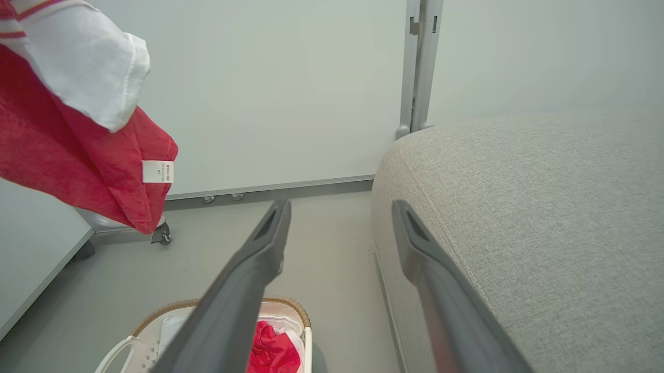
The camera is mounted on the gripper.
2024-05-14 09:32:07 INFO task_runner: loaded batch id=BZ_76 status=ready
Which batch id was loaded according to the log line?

The log line says the batch id is BZ_76.

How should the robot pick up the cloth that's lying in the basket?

Pinch a loose fold of the cloth gently and lift it straight up so it doesn't snag on the basket's rim.

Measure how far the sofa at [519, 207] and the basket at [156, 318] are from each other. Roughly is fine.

Best guess: 553 mm.

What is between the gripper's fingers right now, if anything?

Nothing, it looks empty.

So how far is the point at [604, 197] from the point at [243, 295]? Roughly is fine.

Around 339 mm.

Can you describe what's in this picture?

Two gripper fingers point towards a grey floor, with a light basket containing red and white cloth below, a pale upholstered piece of furniture on the right, red and white fabric at the upper left, and pale panels behind.

